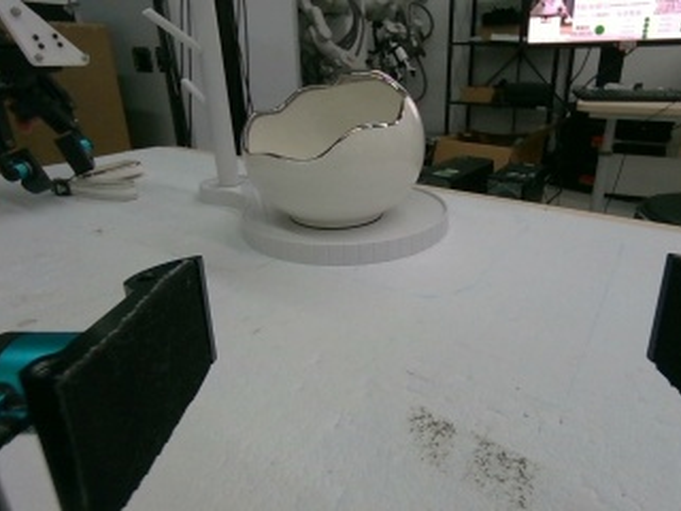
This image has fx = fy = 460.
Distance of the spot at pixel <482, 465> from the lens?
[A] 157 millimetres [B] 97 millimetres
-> [A] 157 millimetres
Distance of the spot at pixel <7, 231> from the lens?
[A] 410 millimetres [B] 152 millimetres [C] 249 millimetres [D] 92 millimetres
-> [A] 410 millimetres
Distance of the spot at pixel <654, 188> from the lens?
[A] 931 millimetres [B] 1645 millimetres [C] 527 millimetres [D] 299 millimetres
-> [B] 1645 millimetres
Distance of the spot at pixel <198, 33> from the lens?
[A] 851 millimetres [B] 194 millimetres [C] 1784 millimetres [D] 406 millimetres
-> [D] 406 millimetres
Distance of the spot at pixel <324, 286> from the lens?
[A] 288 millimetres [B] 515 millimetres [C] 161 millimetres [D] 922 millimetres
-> [A] 288 millimetres
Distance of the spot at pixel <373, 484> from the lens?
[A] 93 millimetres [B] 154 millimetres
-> [B] 154 millimetres
